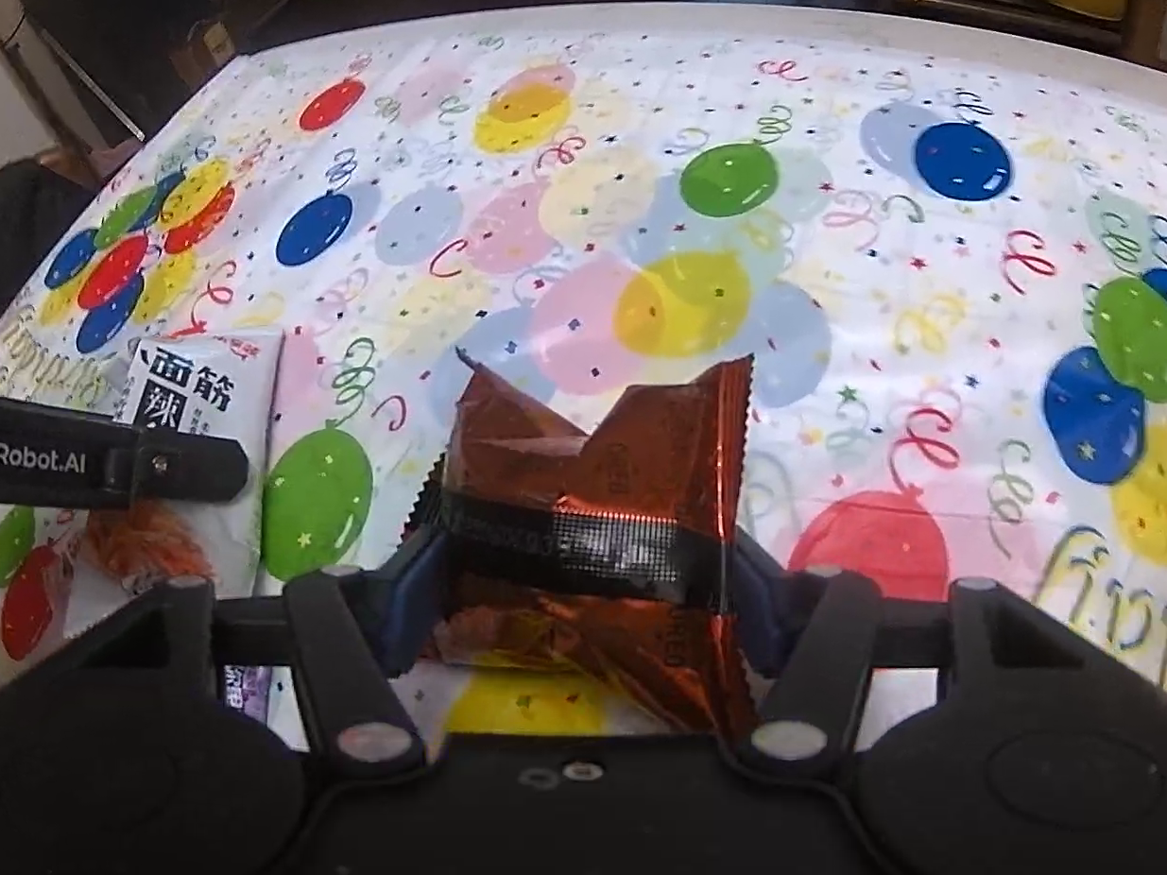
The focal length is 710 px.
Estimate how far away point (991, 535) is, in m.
0.165
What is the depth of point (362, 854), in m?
0.042
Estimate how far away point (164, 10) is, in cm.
169.3
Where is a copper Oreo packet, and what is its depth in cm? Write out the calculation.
Position in the image: (592, 543)
Endpoints: (455, 547), (728, 548)
Size in pixels = sqrt((728 - 455)^2 + (548 - 547)^2) = 273 px
True size ≈ 5.0 cm
Distance from the camera = focal length * true size / size in pixels = 710 * 5.0 / 273 = 13.0 cm
